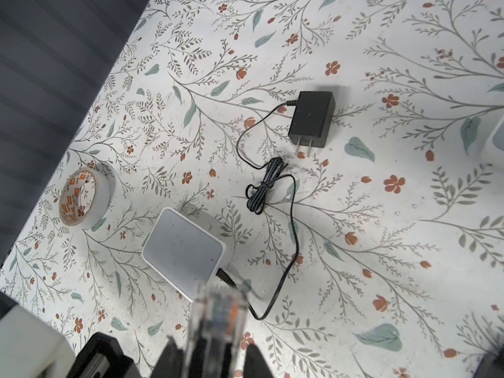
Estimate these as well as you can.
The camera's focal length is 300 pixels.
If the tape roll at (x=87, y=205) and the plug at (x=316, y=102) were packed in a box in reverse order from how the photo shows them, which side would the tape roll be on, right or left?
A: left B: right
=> B
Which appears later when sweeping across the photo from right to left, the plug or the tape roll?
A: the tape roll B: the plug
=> A
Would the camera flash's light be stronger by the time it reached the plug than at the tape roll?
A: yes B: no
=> A
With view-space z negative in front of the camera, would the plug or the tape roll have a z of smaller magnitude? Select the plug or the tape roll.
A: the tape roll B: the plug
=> B
